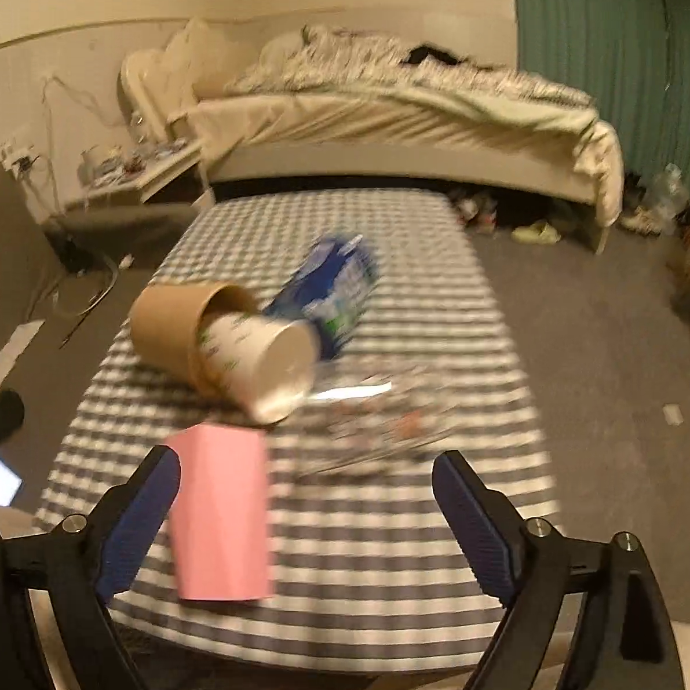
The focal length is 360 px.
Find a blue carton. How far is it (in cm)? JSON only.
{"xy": [337, 289], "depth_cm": 26.7}
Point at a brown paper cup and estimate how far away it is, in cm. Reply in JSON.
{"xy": [181, 330], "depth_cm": 23.6}
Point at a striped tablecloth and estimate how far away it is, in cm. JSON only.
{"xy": [366, 573], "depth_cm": 18.2}
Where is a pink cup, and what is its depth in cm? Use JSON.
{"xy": [221, 515], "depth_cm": 16.7}
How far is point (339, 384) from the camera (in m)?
0.281
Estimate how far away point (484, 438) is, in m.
0.231
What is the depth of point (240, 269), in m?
0.410
